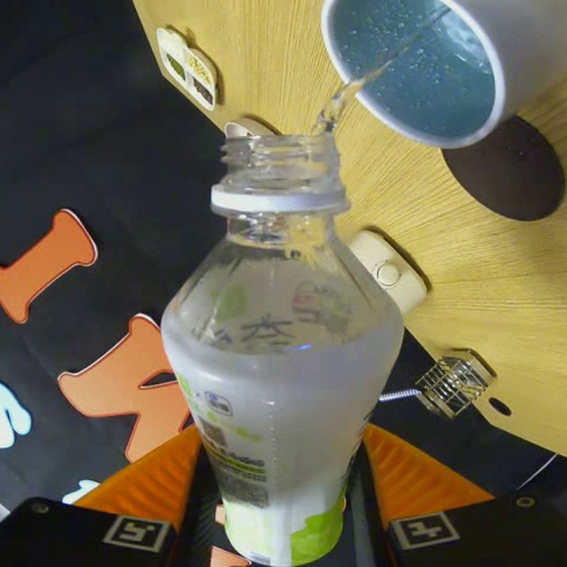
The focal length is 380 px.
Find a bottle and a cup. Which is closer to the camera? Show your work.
Bottle: pixel (282, 378), depth ≈ 7.5 cm
Cup: pixel (460, 33), depth ≈ 14.9 cm
Depths: 7.5 < 14.9
Closer: bottle
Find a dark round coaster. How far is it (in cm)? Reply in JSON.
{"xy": [505, 168], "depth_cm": 21.6}
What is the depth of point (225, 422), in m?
0.08
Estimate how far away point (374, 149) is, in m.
0.32
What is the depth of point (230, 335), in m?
0.08
